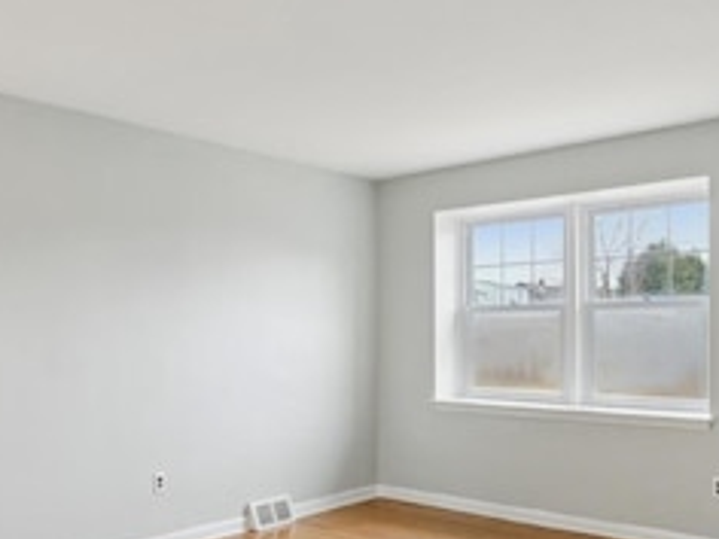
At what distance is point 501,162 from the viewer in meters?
5.43

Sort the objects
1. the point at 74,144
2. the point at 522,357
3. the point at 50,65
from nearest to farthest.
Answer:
the point at 50,65, the point at 74,144, the point at 522,357

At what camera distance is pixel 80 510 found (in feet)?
13.6

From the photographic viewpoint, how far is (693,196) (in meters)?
4.69

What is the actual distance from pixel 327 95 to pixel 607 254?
2216 mm

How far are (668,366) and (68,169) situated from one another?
370cm

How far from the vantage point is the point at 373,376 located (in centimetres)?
606

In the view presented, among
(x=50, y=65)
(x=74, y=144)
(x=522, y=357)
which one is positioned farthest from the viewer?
(x=522, y=357)

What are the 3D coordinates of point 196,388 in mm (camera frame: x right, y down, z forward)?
(-1020, 763, 4794)

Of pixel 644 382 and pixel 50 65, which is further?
pixel 644 382

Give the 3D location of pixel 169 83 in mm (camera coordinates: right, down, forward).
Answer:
(-935, -893, 3890)

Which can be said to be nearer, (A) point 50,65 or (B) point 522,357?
(A) point 50,65

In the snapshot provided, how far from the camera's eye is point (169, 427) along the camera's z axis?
182 inches

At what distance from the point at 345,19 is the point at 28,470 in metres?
2.77

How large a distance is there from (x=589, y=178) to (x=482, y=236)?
106cm

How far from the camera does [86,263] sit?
4320 millimetres

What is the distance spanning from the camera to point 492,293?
5.71 metres

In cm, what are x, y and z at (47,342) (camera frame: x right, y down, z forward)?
(-167, 41, 412)

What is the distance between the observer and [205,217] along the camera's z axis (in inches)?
195

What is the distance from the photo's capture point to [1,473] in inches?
152

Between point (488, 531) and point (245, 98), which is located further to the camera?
point (488, 531)

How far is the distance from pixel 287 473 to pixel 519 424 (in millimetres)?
1644

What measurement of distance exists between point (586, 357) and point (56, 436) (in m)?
3.30
